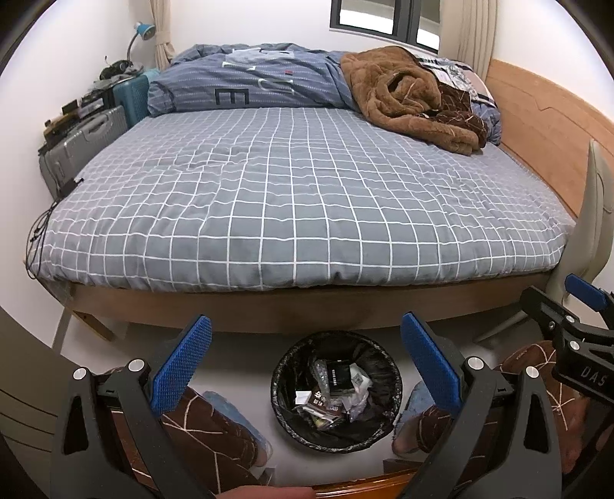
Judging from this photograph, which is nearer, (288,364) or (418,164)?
(288,364)

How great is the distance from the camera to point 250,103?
86.7 cm

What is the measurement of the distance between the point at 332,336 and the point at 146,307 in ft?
1.382

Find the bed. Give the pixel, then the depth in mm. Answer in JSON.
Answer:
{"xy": [304, 192], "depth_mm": 418}

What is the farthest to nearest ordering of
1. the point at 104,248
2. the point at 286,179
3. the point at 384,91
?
the point at 384,91
the point at 286,179
the point at 104,248

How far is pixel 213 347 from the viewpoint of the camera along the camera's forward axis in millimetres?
720

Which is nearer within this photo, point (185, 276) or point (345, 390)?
point (185, 276)

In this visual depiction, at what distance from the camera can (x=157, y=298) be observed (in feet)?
1.274

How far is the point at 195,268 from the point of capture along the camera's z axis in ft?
1.078

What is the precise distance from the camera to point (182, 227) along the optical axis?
340 mm

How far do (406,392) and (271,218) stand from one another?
0.693 m

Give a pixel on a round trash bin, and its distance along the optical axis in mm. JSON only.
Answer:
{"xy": [284, 368], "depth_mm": 462}

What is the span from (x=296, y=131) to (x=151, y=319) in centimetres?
66.8

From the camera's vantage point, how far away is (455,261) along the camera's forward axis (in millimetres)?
360

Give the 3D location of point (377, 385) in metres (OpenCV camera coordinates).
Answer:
(0.180, 0.331, 0.505)

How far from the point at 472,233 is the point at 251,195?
43.0 cm

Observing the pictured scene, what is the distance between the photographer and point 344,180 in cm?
46.2

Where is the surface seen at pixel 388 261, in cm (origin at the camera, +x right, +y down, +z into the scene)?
(12.6, 1.3, 34.4)

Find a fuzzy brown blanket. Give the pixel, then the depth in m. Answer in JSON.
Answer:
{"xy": [406, 91], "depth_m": 0.736}

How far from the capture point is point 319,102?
0.906 meters
